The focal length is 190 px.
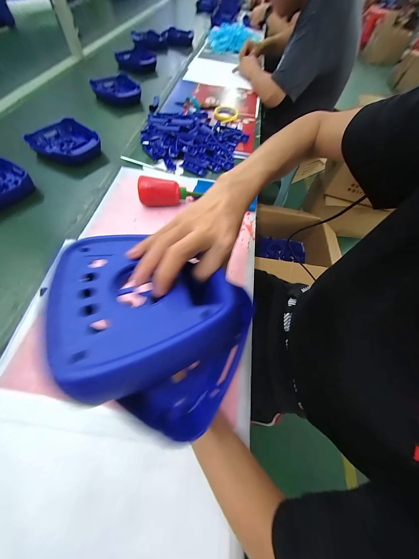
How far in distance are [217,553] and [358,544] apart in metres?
0.269

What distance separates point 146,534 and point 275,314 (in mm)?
502

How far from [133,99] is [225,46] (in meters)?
0.838

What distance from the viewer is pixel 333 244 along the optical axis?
107.4 centimetres

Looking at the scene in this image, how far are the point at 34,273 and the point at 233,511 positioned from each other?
0.520m

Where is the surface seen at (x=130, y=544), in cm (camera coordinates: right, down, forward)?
(-12.1, 40.3, 28.4)

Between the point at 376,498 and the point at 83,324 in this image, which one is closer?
the point at 83,324

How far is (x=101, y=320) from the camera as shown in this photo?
0.152 meters

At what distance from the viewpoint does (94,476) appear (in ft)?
0.926

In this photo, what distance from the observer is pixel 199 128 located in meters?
0.595

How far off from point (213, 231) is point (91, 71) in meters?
1.267

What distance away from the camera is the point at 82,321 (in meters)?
0.149

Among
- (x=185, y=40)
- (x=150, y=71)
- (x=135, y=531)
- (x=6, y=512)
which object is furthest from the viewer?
(x=185, y=40)

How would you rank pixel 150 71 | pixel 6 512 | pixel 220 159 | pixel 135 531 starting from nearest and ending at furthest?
1. pixel 6 512
2. pixel 135 531
3. pixel 220 159
4. pixel 150 71

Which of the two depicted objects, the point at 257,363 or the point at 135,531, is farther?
the point at 257,363

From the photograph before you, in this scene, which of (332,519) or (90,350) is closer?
(90,350)

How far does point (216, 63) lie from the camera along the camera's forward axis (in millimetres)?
978

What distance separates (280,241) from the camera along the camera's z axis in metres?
1.322

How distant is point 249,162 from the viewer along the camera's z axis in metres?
0.253

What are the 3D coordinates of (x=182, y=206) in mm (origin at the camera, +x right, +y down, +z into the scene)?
(-71, -194, 494)

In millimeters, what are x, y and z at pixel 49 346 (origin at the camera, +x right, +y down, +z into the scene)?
(-115, 48, 133)

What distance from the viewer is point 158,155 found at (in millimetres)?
573

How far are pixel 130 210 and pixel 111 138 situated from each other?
53.8 centimetres
